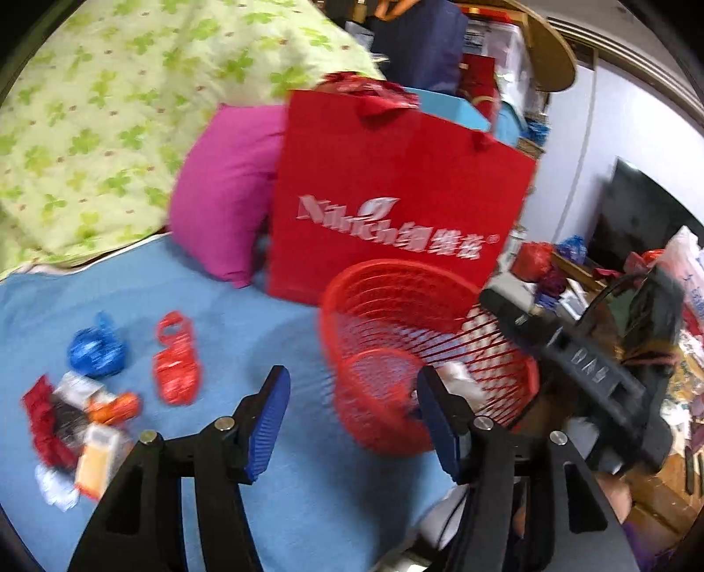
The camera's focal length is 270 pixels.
Prompt: Answer this for the image: the surface at column 121, row 283 closer to the camera than the surface at column 482, row 255? True or false?
Response: False.

Prompt: How much is the distance from the surface at column 482, row 255 to the surface at column 294, row 282?
Response: Just about 287 mm.

Prompt: Estimate the distance from the camera to the surface at column 492, row 205.
Response: Somewhere near 298 mm.

Prompt: If you measured from the camera, how much farther would the surface at column 168, row 159 be than the surface at column 405, row 107?
Response: The surface at column 168, row 159 is farther by 418 mm.

Prompt: For this image, determine the depth of the surface at column 294, row 282.
Response: 418 mm or so.

Prompt: What distance is the surface at column 318, row 456 from the camera at?
Response: Close to 255 mm.

Prompt: How far would I have to move to get from the surface at column 492, row 205 to the surface at column 318, row 456 in a straight line?
Response: Around 364 mm, point to point.

